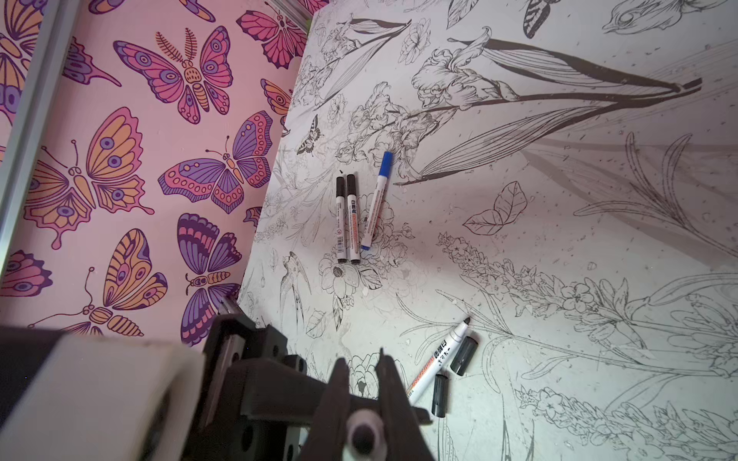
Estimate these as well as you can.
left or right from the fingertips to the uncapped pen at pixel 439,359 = right
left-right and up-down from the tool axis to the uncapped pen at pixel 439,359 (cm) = 8.2 right / 15.0 down
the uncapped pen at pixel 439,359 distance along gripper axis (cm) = 11.8
